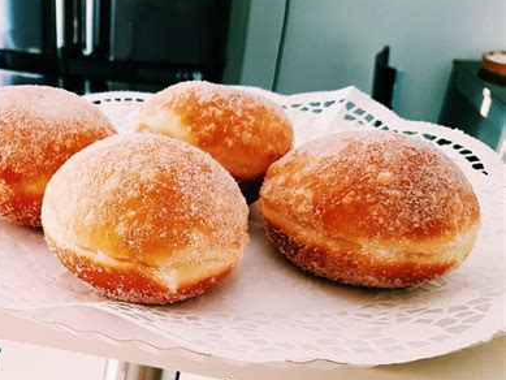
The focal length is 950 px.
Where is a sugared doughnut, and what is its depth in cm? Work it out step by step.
Pixel: (371, 208)
Edges: (262, 198), (478, 221)
Span in the image = √((478 − 262)² + (221 − 198)²) = 217 px
True span ≈ 8.8 cm
Distance = focal length × true span ÷ span in the image = 950 × 8.8 ÷ 217 = 38.5 cm
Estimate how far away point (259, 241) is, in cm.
42.0
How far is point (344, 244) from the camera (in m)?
0.381
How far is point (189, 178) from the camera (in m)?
0.369
